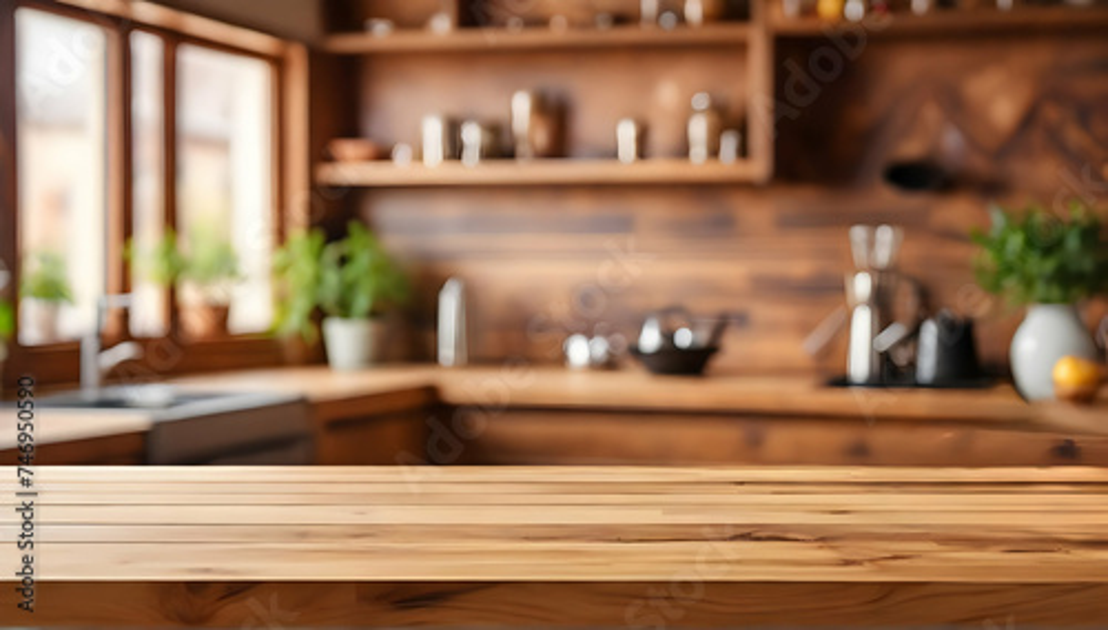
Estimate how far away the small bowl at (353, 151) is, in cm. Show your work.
Endpoints: (326, 149), (388, 149)
Real span ≈ 21.1 cm
Span in the image = 388 - 326 = 62 px
Focal length ≈ 1360 px
Depth = focal length * real span / span in the image = 1360 * 21.1 / 62 = 462.8 cm
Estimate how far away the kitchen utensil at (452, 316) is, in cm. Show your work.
Endpoints: (452, 277), (452, 366)
Real span ≈ 30.3 cm
Span in the image = 366 - 277 = 89 px
Depth = focal length * real span / span in the image = 1360 * 30.3 / 89 = 463.0 cm
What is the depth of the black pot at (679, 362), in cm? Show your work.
Endpoints: (628, 350), (718, 350)
Real span ≈ 27.4 cm
Span in the image = 718 - 628 = 90 px
Depth = focal length * real span / span in the image = 1360 * 27.4 / 90 = 414.0 cm
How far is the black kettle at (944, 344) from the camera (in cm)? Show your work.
Endpoints: (946, 311), (946, 385)
Real span ≈ 21.5 cm
Span in the image = 385 - 311 = 74 px
Depth = focal length * real span / span in the image = 1360 * 21.5 / 74 = 395.1 cm
